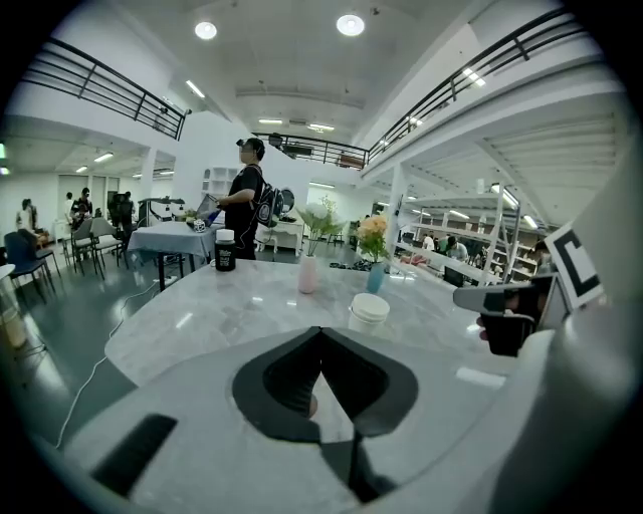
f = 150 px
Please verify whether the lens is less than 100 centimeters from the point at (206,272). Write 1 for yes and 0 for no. 1
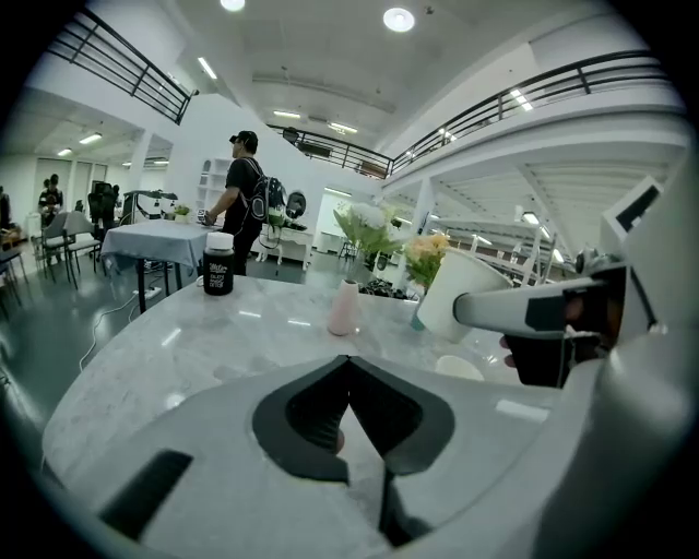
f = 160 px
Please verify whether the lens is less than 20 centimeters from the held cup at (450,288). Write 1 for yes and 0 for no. 1
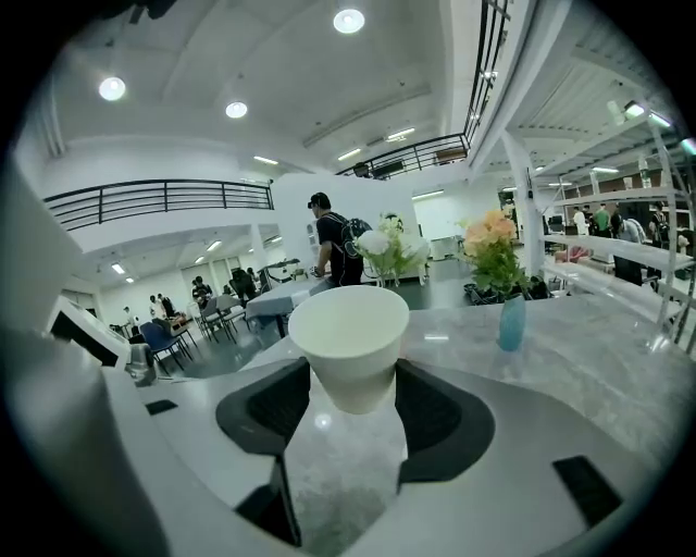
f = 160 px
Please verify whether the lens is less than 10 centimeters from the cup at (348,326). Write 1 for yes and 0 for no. 1
